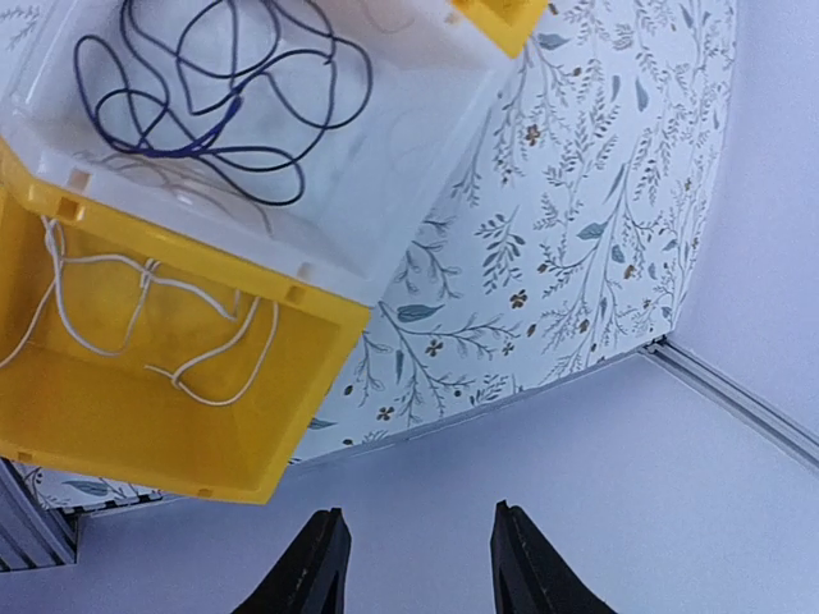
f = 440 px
Question: How much more forward travel do the fingers need to be level with the outer yellow bin seen at <83, 412>? Use millimetres. Format: JSON
Answer: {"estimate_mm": 66}

Question: Left or right of the gripper: the outer yellow bin seen at <83, 412>? Format: JSON
Answer: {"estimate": "left"}

